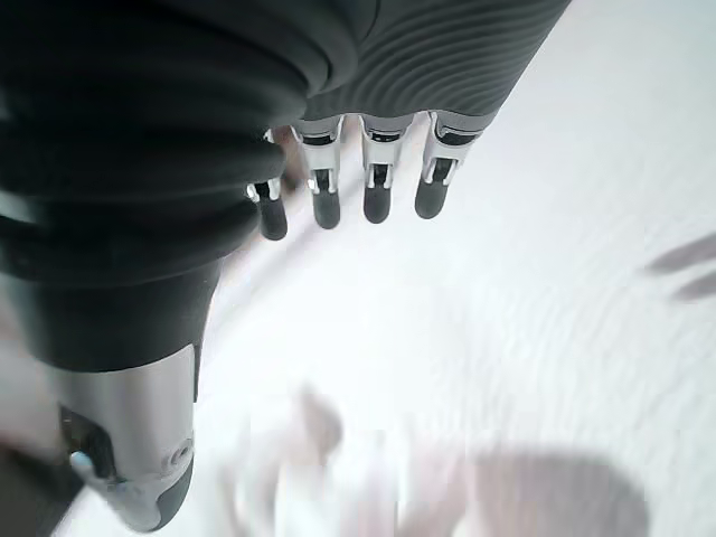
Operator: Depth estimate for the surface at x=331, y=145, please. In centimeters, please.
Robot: 14.6 cm
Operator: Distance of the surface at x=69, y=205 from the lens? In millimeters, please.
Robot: 46 mm
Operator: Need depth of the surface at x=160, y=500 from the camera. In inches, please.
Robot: 3.2 in
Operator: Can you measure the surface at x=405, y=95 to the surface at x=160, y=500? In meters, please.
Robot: 0.118 m
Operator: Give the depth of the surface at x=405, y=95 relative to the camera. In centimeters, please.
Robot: 9.6 cm
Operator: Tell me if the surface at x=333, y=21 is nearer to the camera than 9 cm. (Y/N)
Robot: Y
